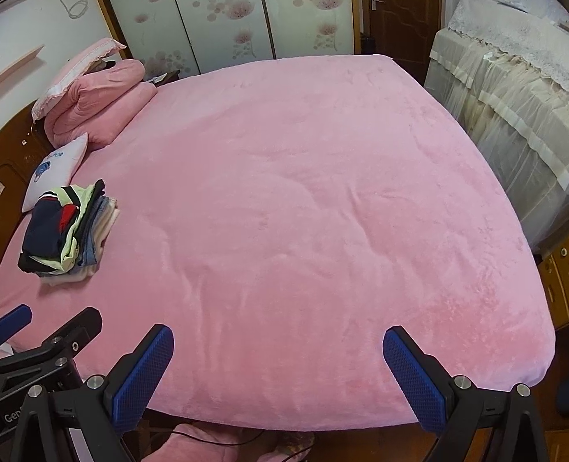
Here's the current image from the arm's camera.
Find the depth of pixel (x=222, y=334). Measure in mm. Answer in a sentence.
From the lens, pixel (x=222, y=334) is about 461 mm away.
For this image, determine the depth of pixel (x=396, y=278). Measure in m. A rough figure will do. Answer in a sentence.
Pixel (x=396, y=278) sits 0.49 m from the camera.
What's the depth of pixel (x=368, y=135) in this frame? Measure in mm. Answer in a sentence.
In this image, the depth of pixel (x=368, y=135) is roughly 793 mm.
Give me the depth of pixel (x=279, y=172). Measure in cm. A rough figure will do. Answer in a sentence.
In this image, the depth of pixel (x=279, y=172) is roughly 72 cm.
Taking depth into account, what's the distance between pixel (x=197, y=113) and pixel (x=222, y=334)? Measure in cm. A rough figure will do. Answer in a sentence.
Going straight from pixel (x=197, y=113) to pixel (x=222, y=334) covers 103 cm.
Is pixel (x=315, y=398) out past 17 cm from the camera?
yes
